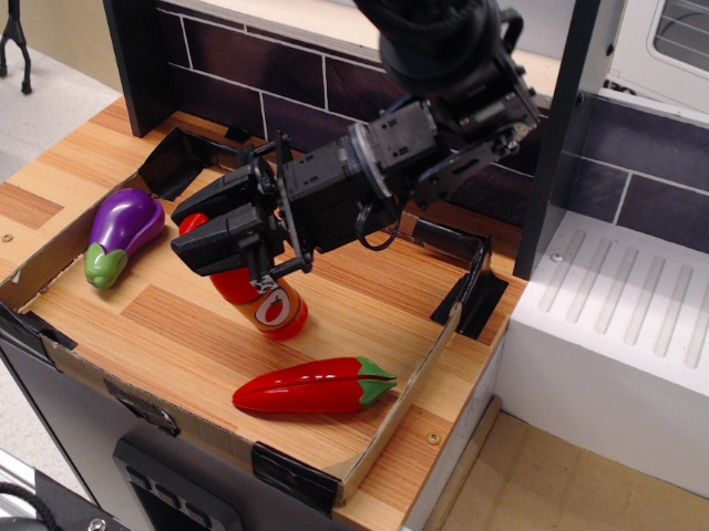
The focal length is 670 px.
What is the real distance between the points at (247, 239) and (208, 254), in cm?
2.9
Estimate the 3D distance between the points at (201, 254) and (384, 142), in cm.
10.9
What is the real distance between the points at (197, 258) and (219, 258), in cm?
1.1
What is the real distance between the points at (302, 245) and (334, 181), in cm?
3.4
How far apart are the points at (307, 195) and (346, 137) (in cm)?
3.6
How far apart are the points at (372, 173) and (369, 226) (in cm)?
4.0
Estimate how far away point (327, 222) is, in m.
0.343
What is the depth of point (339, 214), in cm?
34.0
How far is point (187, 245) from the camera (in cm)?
33.3
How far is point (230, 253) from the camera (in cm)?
34.6
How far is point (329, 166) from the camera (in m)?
0.328
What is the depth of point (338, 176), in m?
0.323
